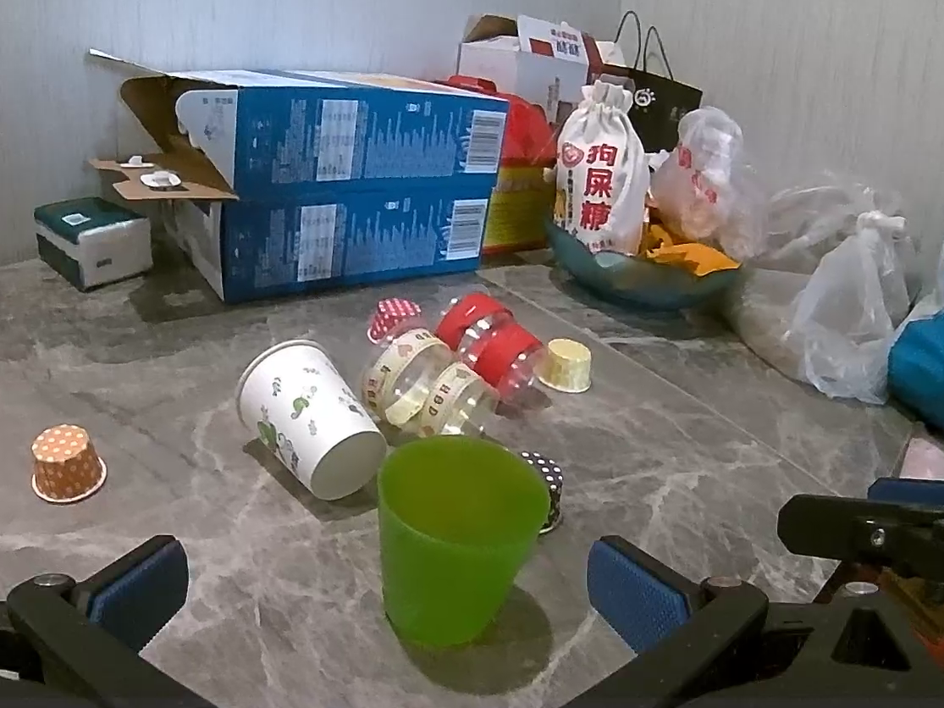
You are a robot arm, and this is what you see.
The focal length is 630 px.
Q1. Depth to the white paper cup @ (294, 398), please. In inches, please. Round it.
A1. around 14 inches

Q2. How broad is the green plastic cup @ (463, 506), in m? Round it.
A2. around 0.06 metres

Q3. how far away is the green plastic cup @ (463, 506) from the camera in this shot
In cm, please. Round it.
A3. around 28 centimetres

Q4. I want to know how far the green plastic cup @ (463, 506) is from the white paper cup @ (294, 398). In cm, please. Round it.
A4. around 12 centimetres

